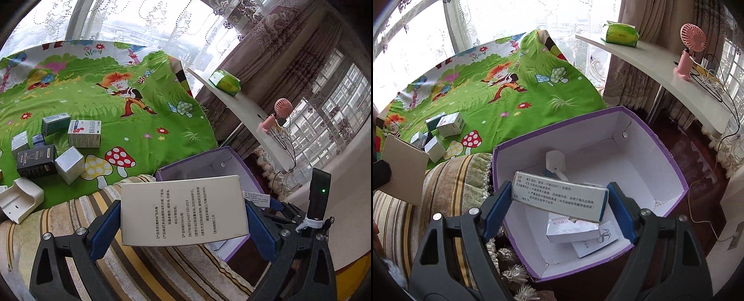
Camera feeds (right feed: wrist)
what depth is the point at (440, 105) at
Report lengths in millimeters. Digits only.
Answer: 395
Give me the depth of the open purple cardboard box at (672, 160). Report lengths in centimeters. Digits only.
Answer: 21.4
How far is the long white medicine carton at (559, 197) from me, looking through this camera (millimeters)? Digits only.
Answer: 97
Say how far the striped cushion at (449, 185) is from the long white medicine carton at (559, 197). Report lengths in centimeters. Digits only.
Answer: 15.7
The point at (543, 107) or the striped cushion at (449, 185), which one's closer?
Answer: striped cushion at (449, 185)
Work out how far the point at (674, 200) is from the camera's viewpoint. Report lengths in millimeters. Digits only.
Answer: 188
